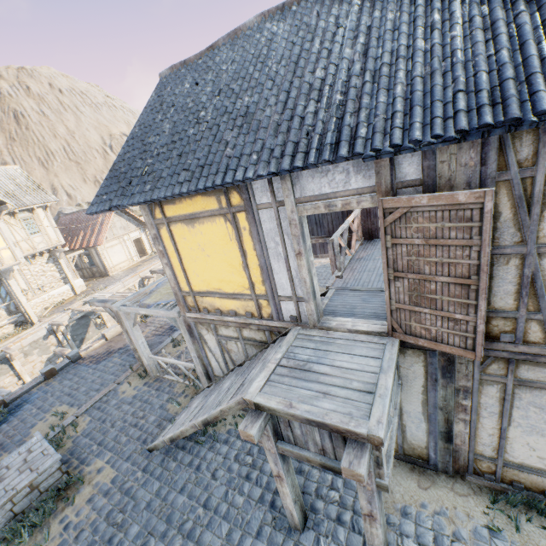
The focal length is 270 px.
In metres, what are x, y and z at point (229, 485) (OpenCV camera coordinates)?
(-0.93, 4.51, 5.79)

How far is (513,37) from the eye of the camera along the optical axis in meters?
2.72

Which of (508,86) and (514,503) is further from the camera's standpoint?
(514,503)

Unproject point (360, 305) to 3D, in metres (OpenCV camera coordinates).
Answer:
(1.82, 0.68, 5.67)

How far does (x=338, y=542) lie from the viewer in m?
4.57

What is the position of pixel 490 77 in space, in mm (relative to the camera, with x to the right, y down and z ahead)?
(2113, -1898, 2646)

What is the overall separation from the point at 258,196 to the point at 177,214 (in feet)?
6.62

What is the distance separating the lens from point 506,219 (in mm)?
3168

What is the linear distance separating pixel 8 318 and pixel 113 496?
53.4 ft

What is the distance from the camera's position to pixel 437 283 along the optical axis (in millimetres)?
3525

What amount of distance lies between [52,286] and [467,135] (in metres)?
25.8

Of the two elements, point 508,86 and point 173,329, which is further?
point 173,329

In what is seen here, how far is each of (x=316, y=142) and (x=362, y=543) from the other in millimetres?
6238

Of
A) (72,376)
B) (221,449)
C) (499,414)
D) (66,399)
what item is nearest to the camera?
(499,414)

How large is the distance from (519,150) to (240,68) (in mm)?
4954

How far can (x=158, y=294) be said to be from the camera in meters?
8.43

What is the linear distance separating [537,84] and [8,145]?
307 feet

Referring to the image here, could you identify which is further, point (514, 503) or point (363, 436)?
point (514, 503)

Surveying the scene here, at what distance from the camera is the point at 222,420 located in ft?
24.3

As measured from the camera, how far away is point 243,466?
20.0 ft

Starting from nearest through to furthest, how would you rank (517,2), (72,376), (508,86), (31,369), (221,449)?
1. (508,86)
2. (517,2)
3. (221,449)
4. (72,376)
5. (31,369)

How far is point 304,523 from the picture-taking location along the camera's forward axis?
4.81 meters

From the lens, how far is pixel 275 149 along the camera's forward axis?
3703mm
